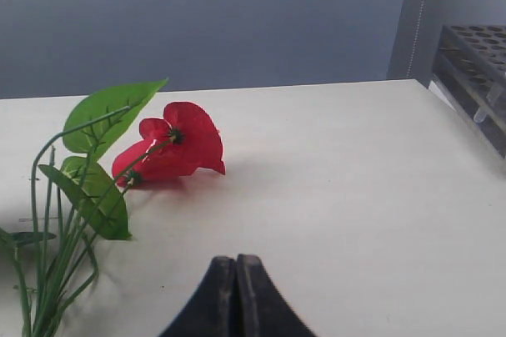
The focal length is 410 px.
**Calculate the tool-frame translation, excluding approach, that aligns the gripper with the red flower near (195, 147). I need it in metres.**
Shift 0.040 m to the left and 0.046 m down.

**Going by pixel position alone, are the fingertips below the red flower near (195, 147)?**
Yes.

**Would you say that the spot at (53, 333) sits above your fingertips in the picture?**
No.

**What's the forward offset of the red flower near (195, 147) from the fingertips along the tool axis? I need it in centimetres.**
30.1 cm forward.

